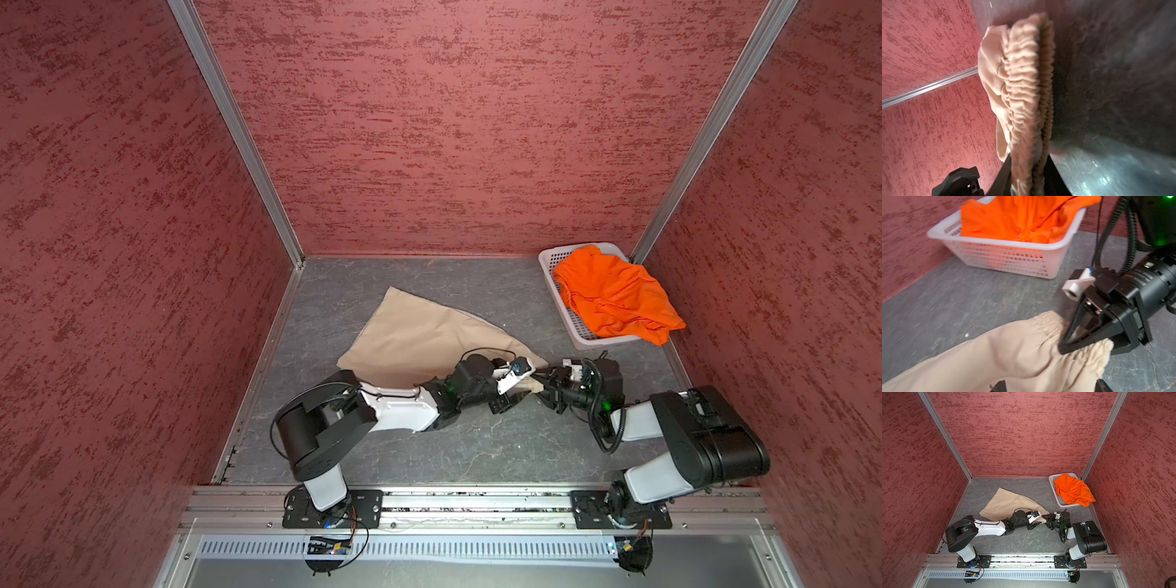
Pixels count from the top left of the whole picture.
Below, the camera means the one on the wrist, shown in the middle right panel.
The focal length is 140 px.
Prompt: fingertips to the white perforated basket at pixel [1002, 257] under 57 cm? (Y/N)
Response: Y

